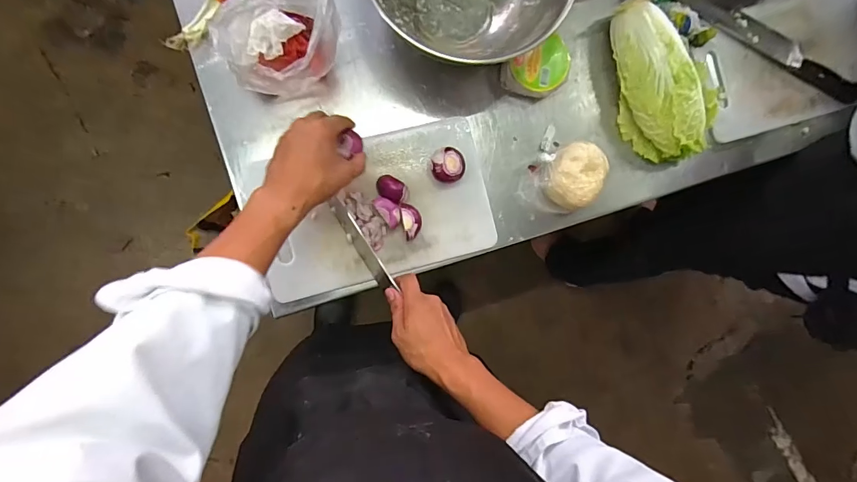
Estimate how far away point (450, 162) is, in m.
0.58
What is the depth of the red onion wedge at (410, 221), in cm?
59.6
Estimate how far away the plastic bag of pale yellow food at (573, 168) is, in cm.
62.0
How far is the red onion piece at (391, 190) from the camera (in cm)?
60.0
